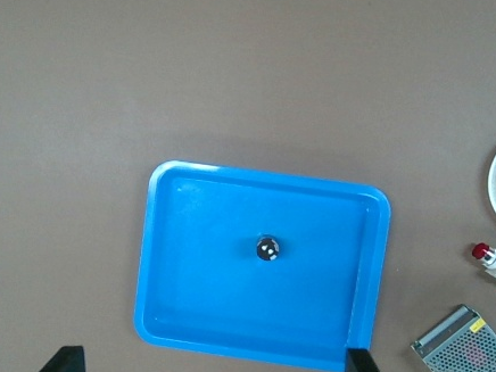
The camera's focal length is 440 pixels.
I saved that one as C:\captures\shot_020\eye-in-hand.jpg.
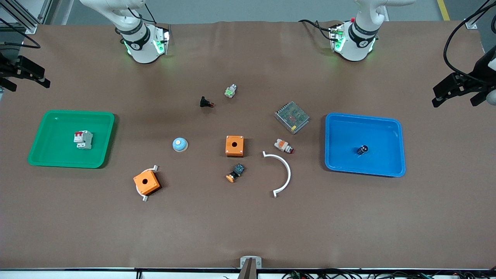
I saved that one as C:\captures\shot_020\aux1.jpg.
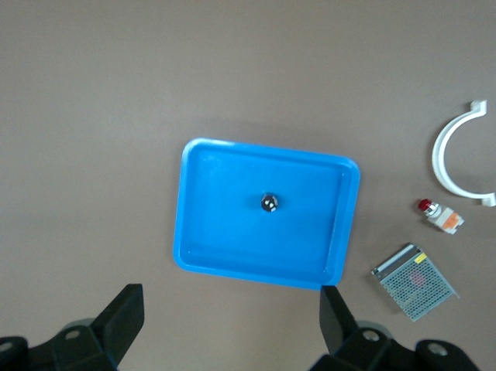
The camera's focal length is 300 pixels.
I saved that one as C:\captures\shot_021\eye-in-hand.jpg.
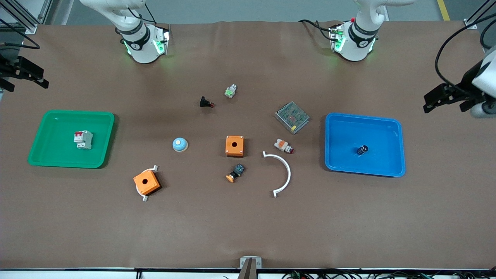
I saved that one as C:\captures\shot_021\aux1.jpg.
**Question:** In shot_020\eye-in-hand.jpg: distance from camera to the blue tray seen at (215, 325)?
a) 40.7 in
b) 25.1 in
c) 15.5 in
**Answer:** b)

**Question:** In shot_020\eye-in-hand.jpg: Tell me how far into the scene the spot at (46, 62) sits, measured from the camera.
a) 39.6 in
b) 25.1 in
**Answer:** b)

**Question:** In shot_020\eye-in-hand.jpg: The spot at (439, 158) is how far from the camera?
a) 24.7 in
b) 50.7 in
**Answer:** a)

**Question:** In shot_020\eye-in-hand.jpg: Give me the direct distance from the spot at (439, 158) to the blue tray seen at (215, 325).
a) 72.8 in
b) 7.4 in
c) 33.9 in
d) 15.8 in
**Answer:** d)

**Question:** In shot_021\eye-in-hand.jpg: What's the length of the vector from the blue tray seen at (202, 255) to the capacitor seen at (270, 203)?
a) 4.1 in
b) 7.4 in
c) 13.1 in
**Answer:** b)

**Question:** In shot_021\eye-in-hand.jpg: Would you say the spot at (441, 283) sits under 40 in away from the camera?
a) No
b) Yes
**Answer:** b)

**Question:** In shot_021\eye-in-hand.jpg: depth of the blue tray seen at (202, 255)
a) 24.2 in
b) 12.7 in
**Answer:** a)

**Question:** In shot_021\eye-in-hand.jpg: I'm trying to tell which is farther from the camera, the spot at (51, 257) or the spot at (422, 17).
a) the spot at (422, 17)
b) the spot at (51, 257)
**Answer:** b)

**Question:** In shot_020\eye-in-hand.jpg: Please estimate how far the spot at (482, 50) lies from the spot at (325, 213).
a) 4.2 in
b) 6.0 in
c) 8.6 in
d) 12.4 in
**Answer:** d)

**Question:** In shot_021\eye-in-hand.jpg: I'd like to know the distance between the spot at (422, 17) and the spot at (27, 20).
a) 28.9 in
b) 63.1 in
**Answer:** a)

